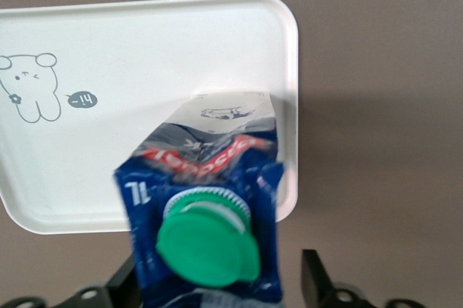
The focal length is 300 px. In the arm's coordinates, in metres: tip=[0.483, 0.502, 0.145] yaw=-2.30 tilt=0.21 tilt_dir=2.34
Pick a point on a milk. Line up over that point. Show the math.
Milk: pixel (209, 189)
Where the gripper would land: (238, 163)
Offset right in the image ≈ -0.001 m
Offset up in the image ≈ 0.063 m (as if seen from straight overhead; perspective puts the point's pixel below the landing spot)
Image right, in the arm's axes = (cos(yaw), sin(yaw)) = (cos(-2.30), sin(-2.30)) = (-0.666, -0.746)
Image up, in the arm's axes = (-sin(yaw), cos(yaw)) = (0.746, -0.666)
Move = offset right × image right + offset up × image up = -0.001 × (-0.666, -0.746) + 0.063 × (0.746, -0.666) = (0.048, -0.041) m
New position = tip + move = (0.483, 0.502) + (0.048, -0.041) = (0.531, 0.461) m
Distance to move = √(0.048² + (-0.041)²) = 0.063 m
Lined up already (within 0.02 m)? 0.063 ≥ 0.02, so no
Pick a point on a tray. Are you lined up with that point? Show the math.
Tray: pixel (154, 65)
Where the gripper would land: (238, 163)
Offset right in the image ≈ -0.075 m
Offset up in the image ≈ 0.098 m
Image right, in the arm's axes = (cos(yaw), sin(yaw)) = (cos(-2.30), sin(-2.30)) = (-0.666, -0.746)
Image up, in the arm's axes = (-sin(yaw), cos(yaw)) = (0.746, -0.666)
Move = offset right × image right + offset up × image up = -0.075 × (-0.666, -0.746) + 0.098 × (0.746, -0.666) = (0.123, -0.009) m
New position = tip + move = (0.483, 0.502) + (0.123, -0.009) = (0.606, 0.493) m
Distance to move = √(0.123² + (-0.009)²) = 0.123 m
Lined up (within 0.02 m)? 0.123 ≥ 0.02, so no
